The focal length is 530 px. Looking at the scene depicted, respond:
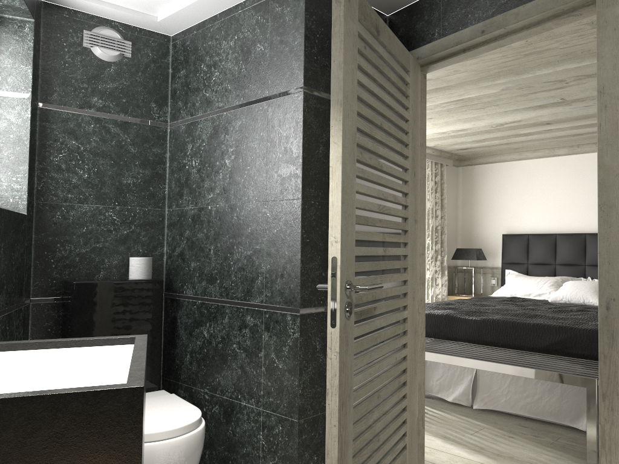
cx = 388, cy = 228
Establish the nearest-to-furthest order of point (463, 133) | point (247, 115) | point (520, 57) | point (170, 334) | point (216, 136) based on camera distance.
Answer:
point (247, 115) → point (216, 136) → point (170, 334) → point (520, 57) → point (463, 133)

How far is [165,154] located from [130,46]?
70 cm

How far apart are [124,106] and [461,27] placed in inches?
84.9

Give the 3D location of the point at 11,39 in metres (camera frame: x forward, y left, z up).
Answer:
(2.85, 2.04, 1.02)

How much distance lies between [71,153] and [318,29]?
168 cm

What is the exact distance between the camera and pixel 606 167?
83.0 inches

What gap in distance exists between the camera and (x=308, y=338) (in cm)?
267

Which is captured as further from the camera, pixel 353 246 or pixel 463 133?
pixel 463 133

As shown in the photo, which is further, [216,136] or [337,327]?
[216,136]

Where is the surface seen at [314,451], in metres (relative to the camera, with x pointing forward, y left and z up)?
(2.69, 0.38, -1.14)

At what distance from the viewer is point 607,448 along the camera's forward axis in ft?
6.77

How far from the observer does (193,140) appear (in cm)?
332

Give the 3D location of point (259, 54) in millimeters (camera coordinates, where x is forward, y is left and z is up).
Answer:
(2924, 714, 964)

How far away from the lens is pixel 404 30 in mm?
3094

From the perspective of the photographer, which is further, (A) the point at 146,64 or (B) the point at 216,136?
(A) the point at 146,64

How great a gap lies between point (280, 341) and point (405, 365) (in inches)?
26.1

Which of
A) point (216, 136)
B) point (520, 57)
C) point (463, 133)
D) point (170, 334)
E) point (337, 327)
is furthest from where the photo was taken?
point (463, 133)

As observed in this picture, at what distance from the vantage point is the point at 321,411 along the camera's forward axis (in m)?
2.73

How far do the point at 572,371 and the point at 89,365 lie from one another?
298 centimetres

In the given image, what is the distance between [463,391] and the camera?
4.65m

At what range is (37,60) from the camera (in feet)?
9.84

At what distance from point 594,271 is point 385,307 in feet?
16.6

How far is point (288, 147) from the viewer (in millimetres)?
2735
